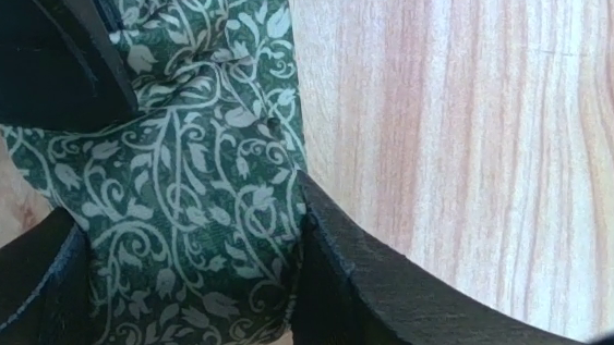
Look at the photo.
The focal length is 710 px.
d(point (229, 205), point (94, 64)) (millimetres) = 35
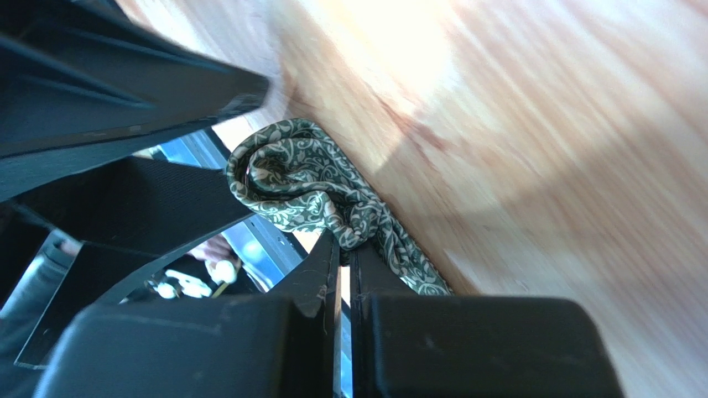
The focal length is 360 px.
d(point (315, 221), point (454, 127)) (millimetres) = 64
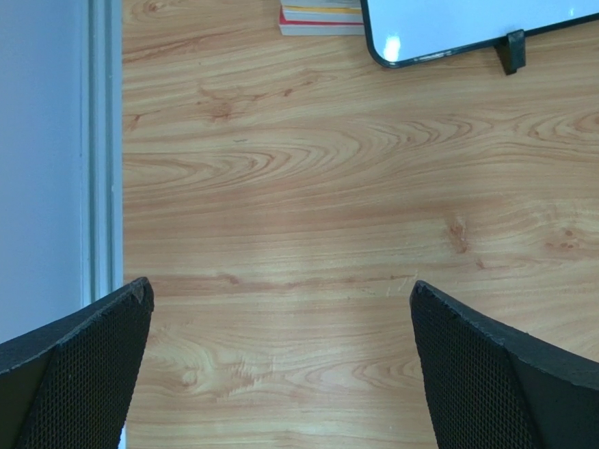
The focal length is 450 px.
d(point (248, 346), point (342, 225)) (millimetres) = 143
